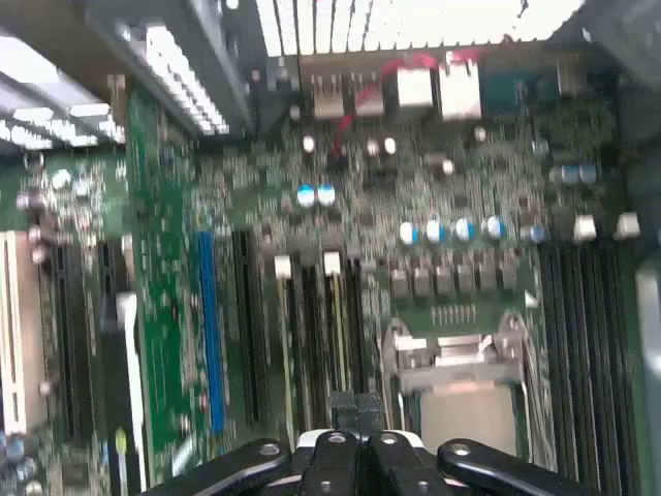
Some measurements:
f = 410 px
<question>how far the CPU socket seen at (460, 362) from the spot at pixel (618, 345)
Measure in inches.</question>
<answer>3.1 in</answer>
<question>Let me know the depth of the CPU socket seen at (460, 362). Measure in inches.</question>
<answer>7.4 in</answer>
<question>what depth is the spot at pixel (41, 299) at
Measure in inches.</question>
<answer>7.3 in</answer>
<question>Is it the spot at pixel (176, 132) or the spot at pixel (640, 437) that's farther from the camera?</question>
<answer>the spot at pixel (640, 437)</answer>
